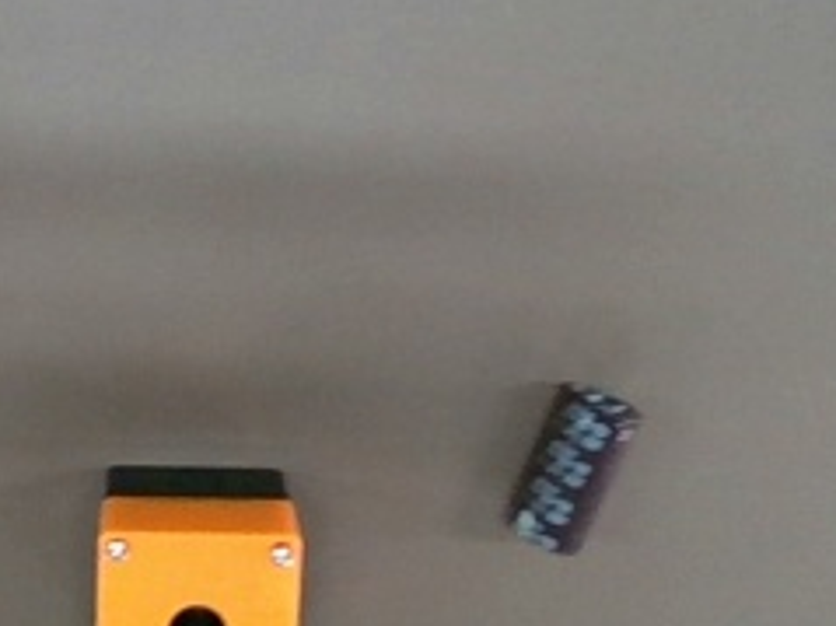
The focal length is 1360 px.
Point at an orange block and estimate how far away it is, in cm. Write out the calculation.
Pixel: (197, 610)
Edge pixels: (99, 599), (299, 599)
Span in the image = 299 - 99 = 200 px
Physical span ≈ 7.2 cm
Distance from the camera = focal length × physical span / span in the image = 1360 × 7.2 / 200 = 49.0 cm
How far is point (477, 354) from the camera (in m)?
0.534
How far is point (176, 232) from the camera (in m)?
0.516
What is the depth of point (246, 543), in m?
0.484
